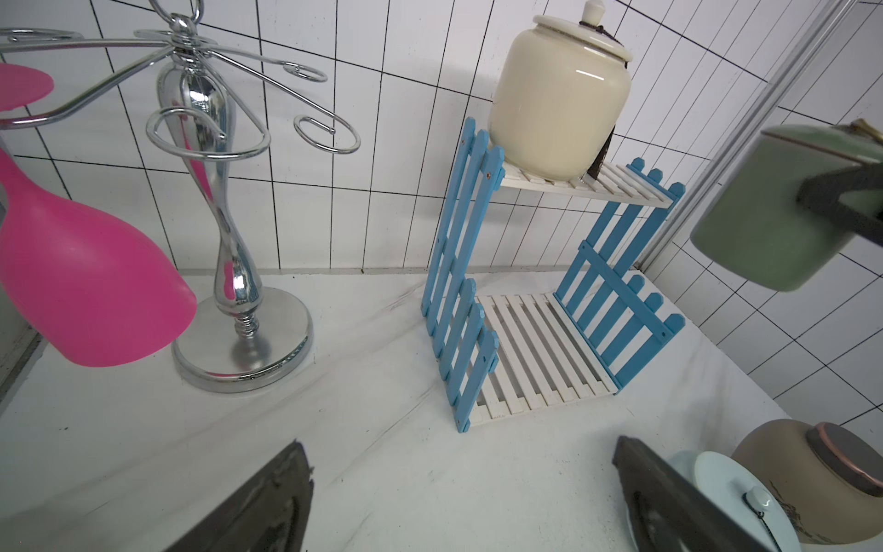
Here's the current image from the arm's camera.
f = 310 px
- To grab the jar at (565, 81), do I steer left or right?
- Right
- how far is the jar at (565, 81) in front of gripper along the direction its pointing
I need it in inches.
- About 9.6 in
